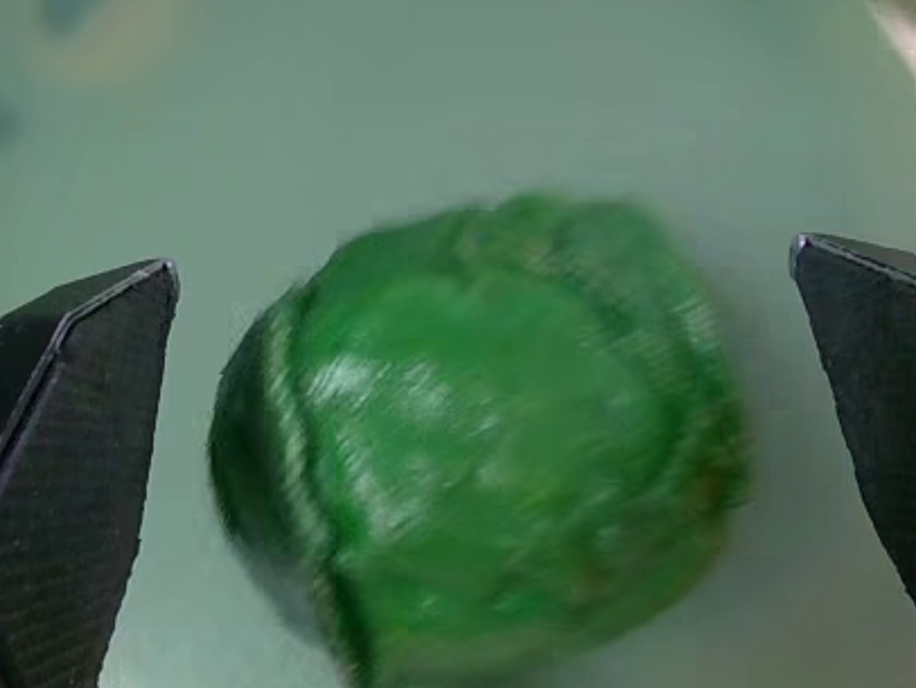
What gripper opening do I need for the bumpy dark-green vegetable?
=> 6.3 cm
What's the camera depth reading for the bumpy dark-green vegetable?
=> 9.5 cm
